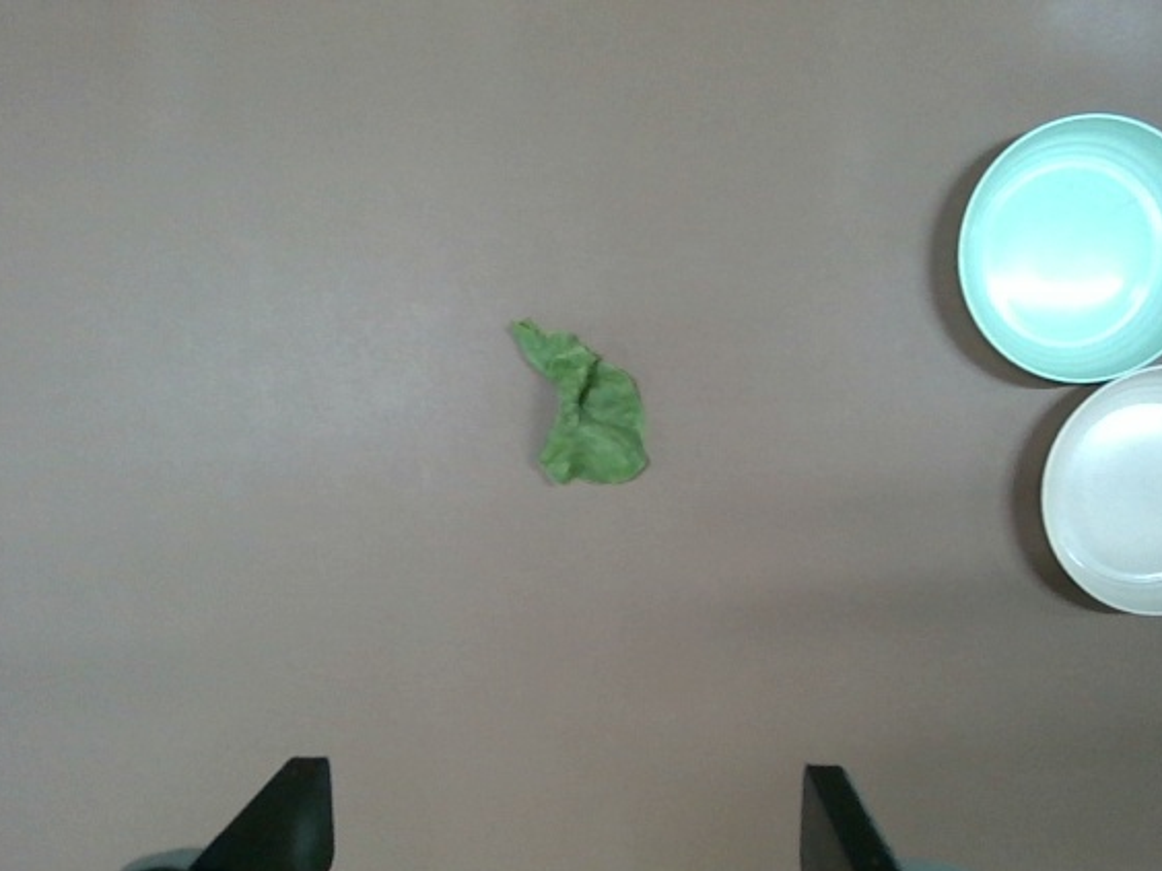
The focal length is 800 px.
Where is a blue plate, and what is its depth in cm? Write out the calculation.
Pixel: (1090, 237)
Edges: (1087, 116), (1087, 381)
Apparent size = 381 - 116 = 265 px
True size ≈ 19.9 cm
Depth = focal length × true size / apparent size = 800 × 19.9 / 265 = 60.1 cm
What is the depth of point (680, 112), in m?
0.608
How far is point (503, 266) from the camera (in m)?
0.618
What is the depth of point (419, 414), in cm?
62.9
